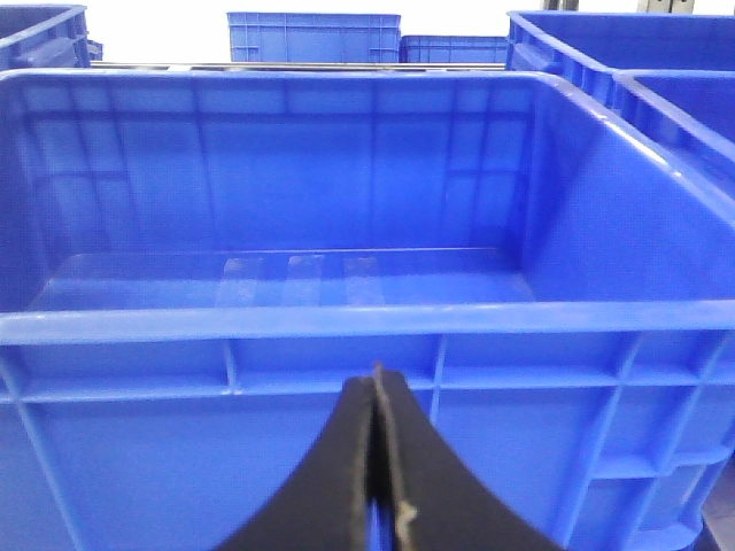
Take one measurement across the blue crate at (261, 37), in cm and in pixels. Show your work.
Actual size ≈ 41.9 cm
Edges: (231, 36), (398, 38)
Apparent size = √((398 − 231)² + (38 − 36)²) = 167 px
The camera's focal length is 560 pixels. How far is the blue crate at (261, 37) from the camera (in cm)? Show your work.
Distance = focal length × actual size / apparent size = 560 × 41.9 / 167 = 140.5 cm
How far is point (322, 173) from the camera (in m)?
0.478
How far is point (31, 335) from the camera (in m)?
0.170
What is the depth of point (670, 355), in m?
0.195
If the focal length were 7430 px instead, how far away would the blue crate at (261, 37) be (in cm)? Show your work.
Distance = focal length × actual size / apparent size = 7430 × 41.9 / 167 = 1864.2 cm
